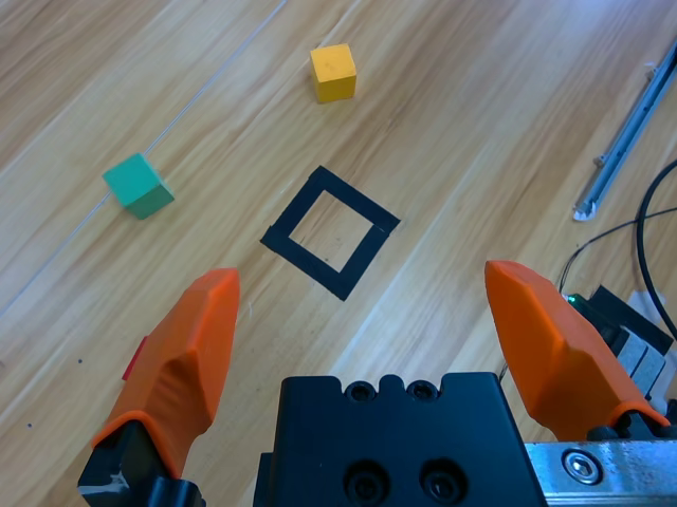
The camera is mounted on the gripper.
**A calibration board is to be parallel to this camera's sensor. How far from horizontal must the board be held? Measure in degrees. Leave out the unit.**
13

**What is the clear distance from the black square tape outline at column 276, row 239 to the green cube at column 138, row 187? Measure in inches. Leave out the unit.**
3.7

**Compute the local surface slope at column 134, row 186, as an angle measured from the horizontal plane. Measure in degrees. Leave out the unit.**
1

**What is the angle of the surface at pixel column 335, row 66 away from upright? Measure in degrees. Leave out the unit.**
89

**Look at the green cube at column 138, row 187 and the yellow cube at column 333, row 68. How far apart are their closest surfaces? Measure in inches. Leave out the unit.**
6.9

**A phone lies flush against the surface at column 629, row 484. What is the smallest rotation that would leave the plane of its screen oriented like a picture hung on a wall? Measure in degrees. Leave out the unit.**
54

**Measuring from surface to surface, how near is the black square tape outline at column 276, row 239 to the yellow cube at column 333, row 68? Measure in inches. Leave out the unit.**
2.7

